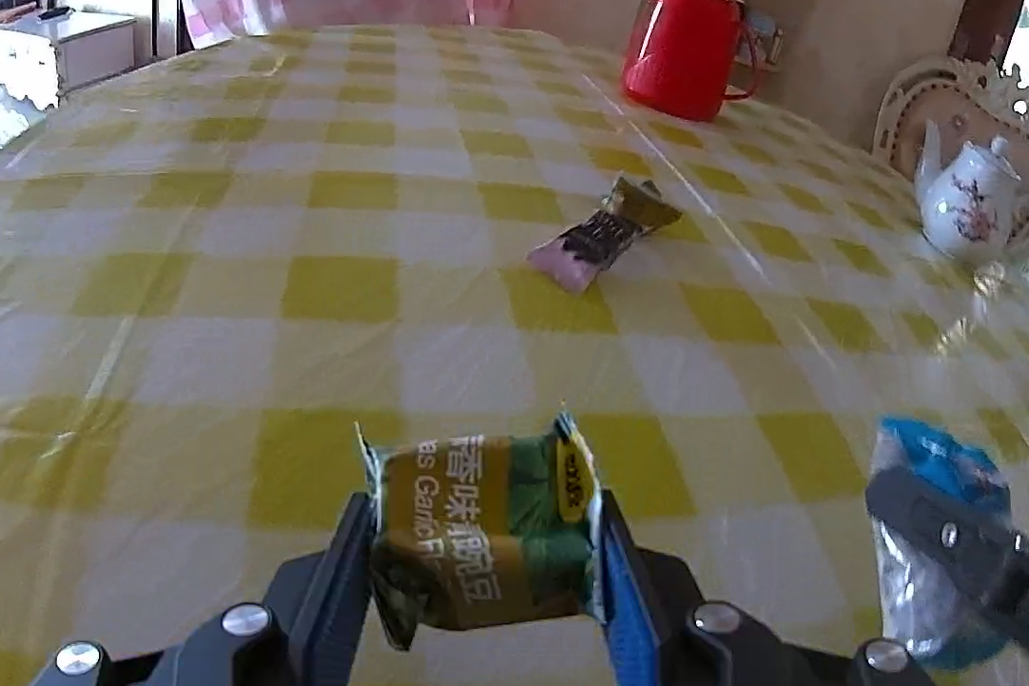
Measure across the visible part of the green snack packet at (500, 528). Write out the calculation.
True size ≈ 4.0 cm
Edge pixels: (378, 541), (588, 520)
Size in pixels = √((588 - 378)² + (541 - 520)²) = 211 px
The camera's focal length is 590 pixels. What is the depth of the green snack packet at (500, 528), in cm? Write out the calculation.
Distance from the camera = focal length · true size / size in pixels = 590 · 4.0 / 211 = 11.2 cm
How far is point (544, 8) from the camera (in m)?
1.24
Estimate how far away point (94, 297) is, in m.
0.25
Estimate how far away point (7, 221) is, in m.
0.29
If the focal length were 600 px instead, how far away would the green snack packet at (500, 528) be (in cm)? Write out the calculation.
Distance from the camera = focal length · true size / size in pixels = 600 · 4.0 / 211 = 11.4 cm
